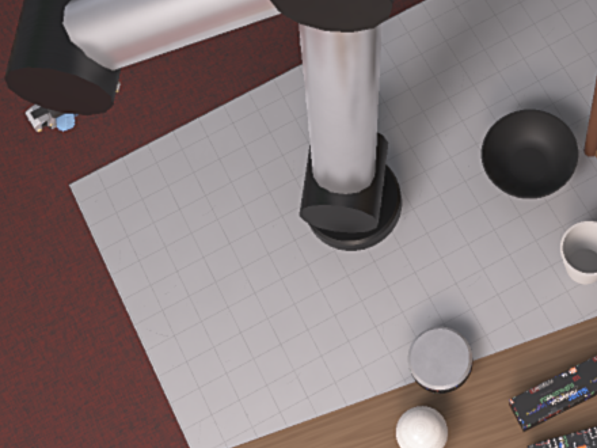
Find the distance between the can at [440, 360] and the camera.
1.44 m
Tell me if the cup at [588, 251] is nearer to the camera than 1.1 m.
no
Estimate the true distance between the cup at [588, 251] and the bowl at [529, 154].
0.16 m
